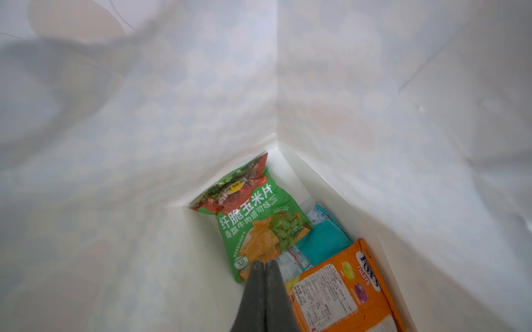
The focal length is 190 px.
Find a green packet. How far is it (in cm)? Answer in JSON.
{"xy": [263, 222], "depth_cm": 25.5}
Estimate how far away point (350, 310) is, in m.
0.21
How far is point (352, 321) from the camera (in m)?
0.20
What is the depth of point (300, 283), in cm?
22.8
